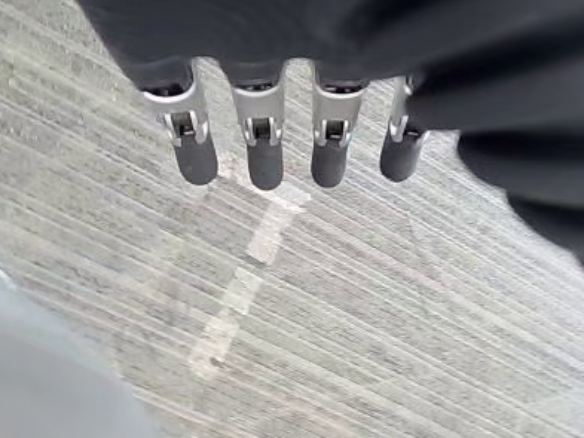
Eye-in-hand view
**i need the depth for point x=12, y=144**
20.2 in

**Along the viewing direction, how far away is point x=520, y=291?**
29.3 in

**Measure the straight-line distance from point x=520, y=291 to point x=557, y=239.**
29.4 in

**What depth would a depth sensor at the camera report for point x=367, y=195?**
26.3 in

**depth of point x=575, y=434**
29.4 in

